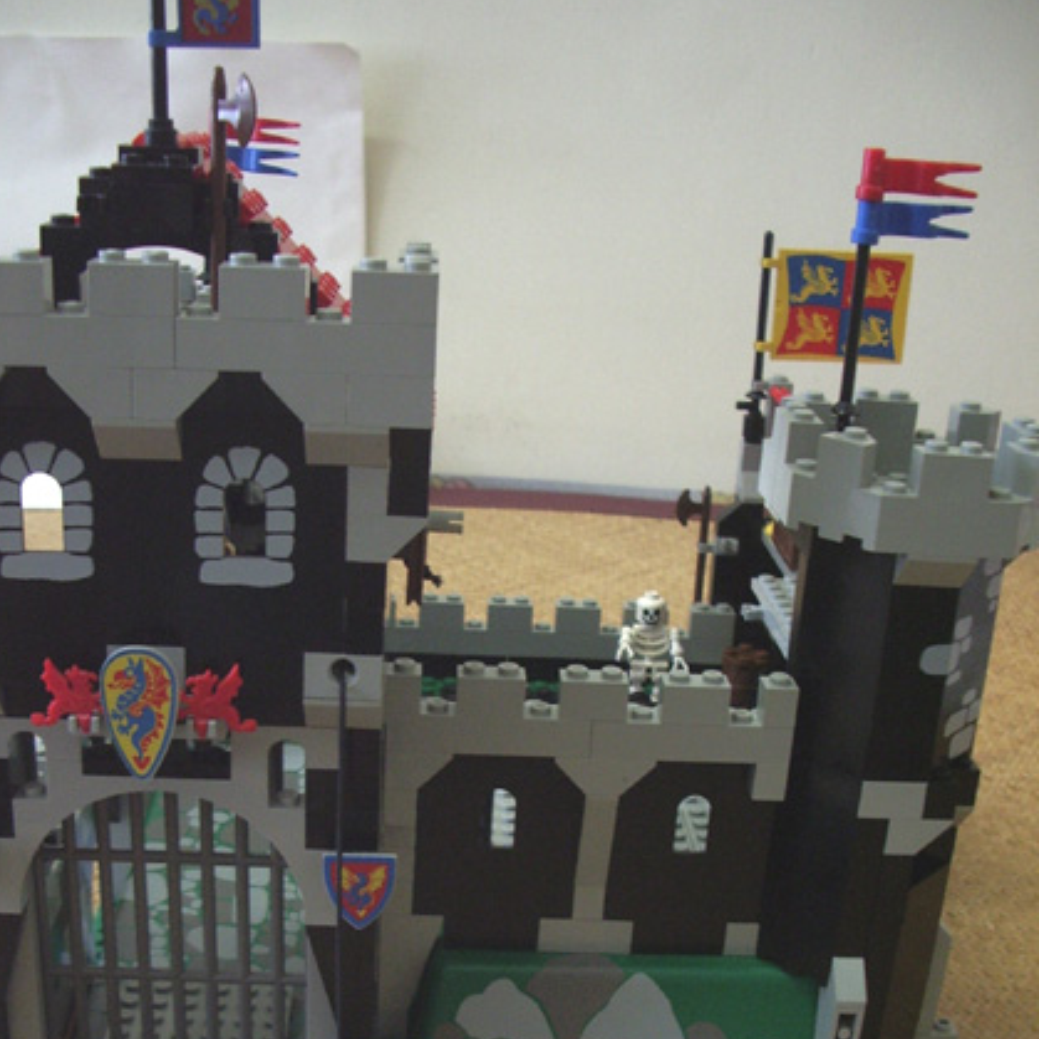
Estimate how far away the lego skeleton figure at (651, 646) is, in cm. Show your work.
Edge pixels: (626, 607), (658, 694)
Real size ~ 3.1 cm
Size in pixels = sqrt((658 - 626)**2 + (694 - 607)**2) = 93 px
Focal length ~ 1600 px
Distance = focal length * real size / size in pixels = 1600 * 3.1 / 93 = 53.3 cm
